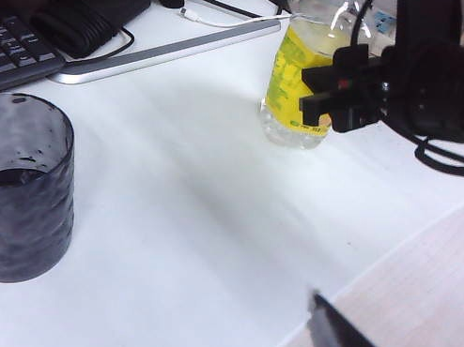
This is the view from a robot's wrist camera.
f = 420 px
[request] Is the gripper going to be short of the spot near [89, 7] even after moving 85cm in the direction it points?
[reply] No
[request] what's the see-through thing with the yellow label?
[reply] a plastic bottle
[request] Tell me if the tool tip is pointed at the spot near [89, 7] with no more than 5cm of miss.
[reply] No
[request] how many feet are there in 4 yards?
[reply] there are 12 feet in 4 yards.
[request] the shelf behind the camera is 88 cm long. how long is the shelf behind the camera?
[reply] the shelf is 88 cm long.
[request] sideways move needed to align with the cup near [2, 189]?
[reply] Left: 8.2cm
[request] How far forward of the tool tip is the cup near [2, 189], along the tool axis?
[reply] 10.7cm
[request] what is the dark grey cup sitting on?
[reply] a white tabletop
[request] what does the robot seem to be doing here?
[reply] it looks like it's handling or reaching for a drink bottle on a table.
